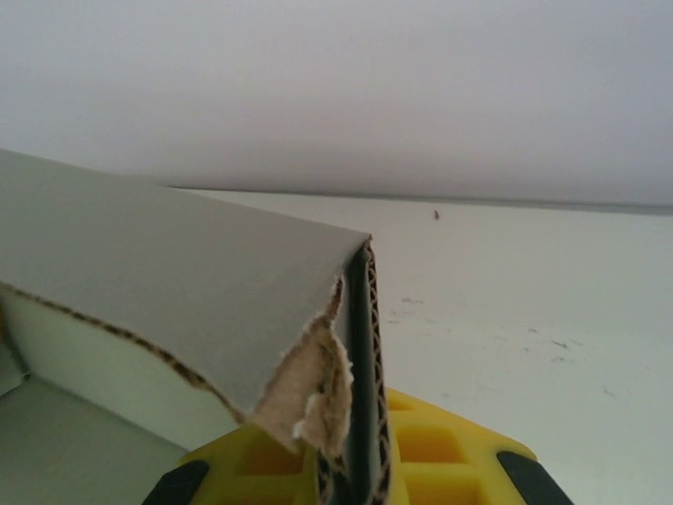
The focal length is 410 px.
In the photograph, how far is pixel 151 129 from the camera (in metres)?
0.486

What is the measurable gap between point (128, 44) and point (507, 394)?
48.2 centimetres

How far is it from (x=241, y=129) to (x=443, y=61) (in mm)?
230

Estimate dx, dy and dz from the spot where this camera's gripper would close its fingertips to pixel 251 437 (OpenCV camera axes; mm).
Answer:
(-16, -3, -22)

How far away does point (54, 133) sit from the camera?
1.684 ft

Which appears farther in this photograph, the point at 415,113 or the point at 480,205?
the point at 480,205

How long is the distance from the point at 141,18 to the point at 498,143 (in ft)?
1.215

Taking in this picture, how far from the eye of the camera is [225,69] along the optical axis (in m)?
0.407

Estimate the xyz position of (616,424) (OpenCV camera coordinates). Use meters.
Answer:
(0.229, 0.142, 0.334)

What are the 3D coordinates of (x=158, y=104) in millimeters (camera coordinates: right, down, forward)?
(-200, -163, 454)

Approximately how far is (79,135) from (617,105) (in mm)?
600

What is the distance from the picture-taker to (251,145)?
48.6 cm

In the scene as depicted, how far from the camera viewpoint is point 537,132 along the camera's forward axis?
415 millimetres

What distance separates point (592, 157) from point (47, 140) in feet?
2.145

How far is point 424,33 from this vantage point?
35.0cm

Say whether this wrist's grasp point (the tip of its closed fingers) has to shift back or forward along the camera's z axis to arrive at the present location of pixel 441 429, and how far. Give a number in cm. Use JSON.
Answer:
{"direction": "back", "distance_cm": 2.3}

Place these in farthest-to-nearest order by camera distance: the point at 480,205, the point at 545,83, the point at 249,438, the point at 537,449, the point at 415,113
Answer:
the point at 480,205 > the point at 415,113 > the point at 545,83 > the point at 537,449 > the point at 249,438

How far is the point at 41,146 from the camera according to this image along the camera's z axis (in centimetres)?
53.8

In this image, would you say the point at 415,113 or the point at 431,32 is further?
the point at 415,113

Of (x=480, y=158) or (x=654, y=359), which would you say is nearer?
(x=654, y=359)

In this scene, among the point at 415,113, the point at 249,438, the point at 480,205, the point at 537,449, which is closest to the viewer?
the point at 249,438

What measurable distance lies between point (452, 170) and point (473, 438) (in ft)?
1.438

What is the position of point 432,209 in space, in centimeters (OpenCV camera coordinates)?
(11.1, -4.9, 48.7)

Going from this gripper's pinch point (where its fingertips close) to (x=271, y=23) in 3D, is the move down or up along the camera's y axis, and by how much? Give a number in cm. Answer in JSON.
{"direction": "up", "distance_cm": 23.8}

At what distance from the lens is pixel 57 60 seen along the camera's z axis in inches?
16.72

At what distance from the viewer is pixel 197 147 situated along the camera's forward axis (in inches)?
19.67

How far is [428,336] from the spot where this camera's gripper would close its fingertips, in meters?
0.314
